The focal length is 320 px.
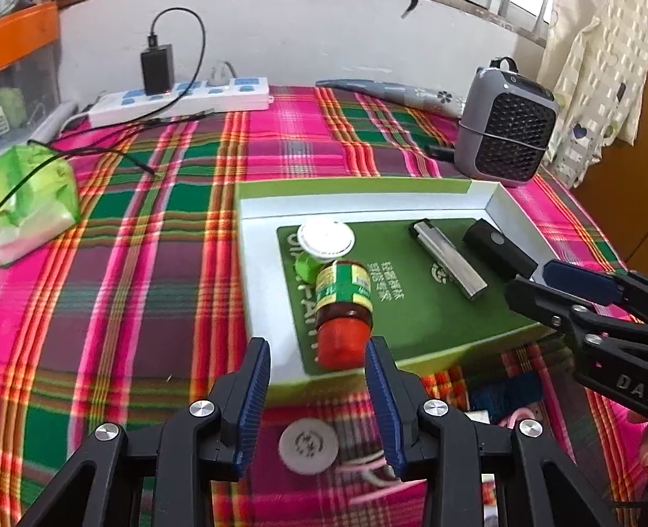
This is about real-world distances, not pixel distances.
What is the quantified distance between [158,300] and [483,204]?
293 mm

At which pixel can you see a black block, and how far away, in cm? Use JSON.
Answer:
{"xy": [500, 250], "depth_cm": 22.6}

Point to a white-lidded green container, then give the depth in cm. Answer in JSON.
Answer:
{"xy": [325, 239], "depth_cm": 19.1}

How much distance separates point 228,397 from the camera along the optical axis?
8.1 cm

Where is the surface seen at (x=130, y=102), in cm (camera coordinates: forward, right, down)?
(33.0, -25.1, -21.1)

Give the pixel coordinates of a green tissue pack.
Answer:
(29, 202)

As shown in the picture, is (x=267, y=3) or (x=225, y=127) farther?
(x=267, y=3)

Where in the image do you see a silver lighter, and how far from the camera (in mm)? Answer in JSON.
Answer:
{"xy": [450, 259], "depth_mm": 228}

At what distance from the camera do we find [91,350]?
15.4 cm

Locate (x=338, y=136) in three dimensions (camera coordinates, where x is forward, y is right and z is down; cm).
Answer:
(35.7, 1.8, -14.7)

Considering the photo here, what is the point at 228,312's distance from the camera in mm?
187

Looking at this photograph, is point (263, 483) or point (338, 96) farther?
point (338, 96)

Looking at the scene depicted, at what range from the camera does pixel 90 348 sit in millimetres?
155

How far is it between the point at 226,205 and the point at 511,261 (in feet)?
0.749

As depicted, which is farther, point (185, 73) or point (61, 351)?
point (185, 73)

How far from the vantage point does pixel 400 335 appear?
0.191 meters

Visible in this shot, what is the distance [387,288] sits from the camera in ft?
0.700

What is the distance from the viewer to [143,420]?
0.447ft

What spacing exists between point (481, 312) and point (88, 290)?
27.7 cm

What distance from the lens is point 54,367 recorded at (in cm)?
14.0

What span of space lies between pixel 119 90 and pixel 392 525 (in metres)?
0.708

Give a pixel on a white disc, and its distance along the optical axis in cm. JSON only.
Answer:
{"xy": [308, 445], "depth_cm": 12.8}

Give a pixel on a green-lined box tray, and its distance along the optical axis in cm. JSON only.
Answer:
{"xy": [263, 284], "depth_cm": 20.3}
